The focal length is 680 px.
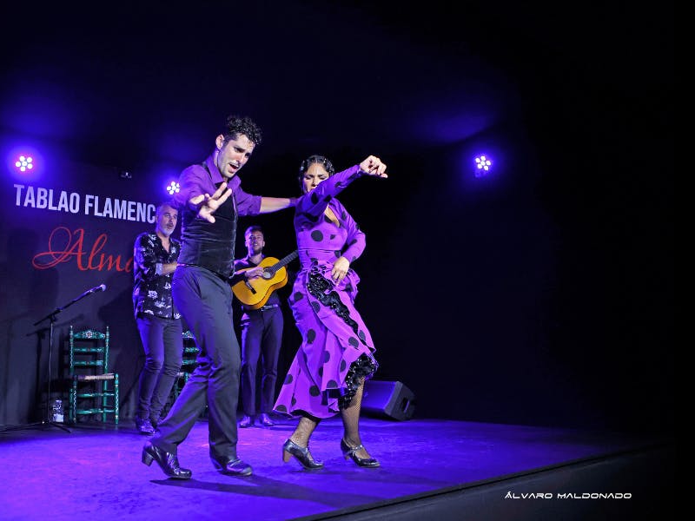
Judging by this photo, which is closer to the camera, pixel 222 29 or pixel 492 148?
pixel 222 29

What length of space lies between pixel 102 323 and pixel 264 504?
189 inches

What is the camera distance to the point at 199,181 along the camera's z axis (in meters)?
3.25

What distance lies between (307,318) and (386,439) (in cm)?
164

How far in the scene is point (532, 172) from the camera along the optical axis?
660 cm

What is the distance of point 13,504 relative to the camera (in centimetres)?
262

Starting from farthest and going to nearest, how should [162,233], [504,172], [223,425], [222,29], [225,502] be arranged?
[504,172]
[162,233]
[222,29]
[223,425]
[225,502]

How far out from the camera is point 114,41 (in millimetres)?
4592

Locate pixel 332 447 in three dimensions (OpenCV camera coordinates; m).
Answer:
(-0.10, 1.21, 4.43)

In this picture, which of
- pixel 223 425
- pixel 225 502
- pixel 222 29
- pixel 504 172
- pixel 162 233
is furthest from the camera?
pixel 504 172

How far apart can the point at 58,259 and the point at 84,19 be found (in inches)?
119

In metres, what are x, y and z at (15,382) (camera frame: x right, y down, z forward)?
(-3.11, 1.15, 6.17)

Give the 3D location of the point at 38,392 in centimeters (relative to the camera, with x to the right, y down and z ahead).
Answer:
(-296, 128, 635)

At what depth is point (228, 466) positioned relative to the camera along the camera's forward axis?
321cm

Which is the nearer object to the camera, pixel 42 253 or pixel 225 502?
pixel 225 502

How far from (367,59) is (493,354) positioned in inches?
123

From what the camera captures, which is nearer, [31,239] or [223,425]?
[223,425]

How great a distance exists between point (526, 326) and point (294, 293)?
3.45 metres

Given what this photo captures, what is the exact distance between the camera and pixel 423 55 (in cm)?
510

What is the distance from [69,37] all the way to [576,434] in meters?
4.75

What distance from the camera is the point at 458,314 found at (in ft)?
23.0

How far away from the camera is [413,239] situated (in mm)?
7458

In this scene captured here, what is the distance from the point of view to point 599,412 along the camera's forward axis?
602 centimetres
